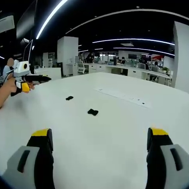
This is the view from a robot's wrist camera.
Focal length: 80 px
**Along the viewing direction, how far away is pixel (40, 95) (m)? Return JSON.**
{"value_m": 0.37}

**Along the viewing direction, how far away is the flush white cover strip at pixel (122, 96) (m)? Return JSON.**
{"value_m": 0.36}

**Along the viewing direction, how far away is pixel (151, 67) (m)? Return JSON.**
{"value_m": 3.03}

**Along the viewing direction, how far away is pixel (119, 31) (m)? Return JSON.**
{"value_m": 3.23}

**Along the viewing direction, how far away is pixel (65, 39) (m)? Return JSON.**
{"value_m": 3.86}

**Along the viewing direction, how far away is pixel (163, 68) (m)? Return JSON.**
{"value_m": 3.27}

